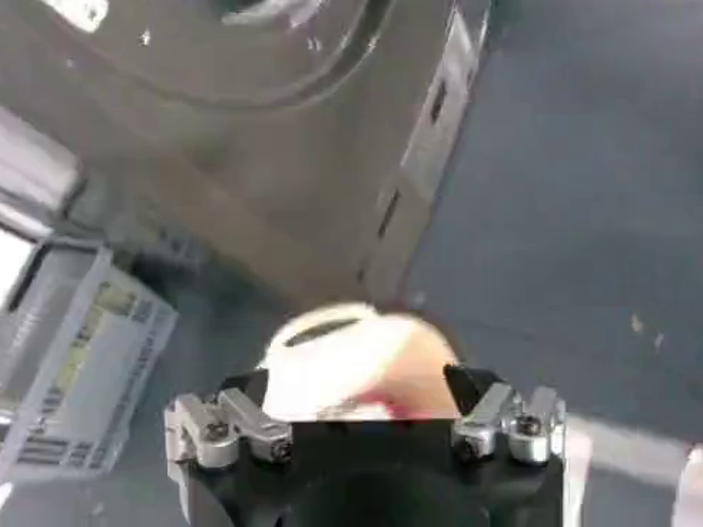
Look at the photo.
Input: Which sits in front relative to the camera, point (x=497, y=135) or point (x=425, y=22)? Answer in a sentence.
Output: When point (x=497, y=135) and point (x=425, y=22) are compared by distance to the camera, the closer is point (x=425, y=22).
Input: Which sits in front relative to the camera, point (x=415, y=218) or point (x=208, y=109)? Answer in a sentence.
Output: When point (x=415, y=218) and point (x=208, y=109) are compared by distance to the camera, the closer is point (x=208, y=109).
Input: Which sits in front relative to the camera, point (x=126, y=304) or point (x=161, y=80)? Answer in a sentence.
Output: When point (x=126, y=304) and point (x=161, y=80) are compared by distance to the camera, the closer is point (x=161, y=80).
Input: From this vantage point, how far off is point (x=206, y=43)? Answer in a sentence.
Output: From the viewpoint of this photo, point (x=206, y=43) is 39.9 centimetres away.
